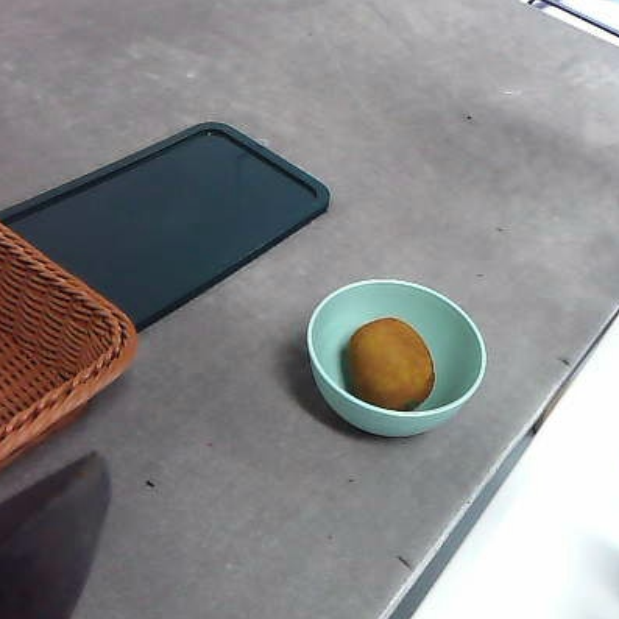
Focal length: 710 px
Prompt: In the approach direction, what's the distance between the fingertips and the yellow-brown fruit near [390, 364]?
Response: ~0.318 metres

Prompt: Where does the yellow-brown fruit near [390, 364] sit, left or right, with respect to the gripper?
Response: Right

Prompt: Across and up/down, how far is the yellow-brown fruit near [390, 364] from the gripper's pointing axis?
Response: Right by 0.010 metres; down by 0.133 metres

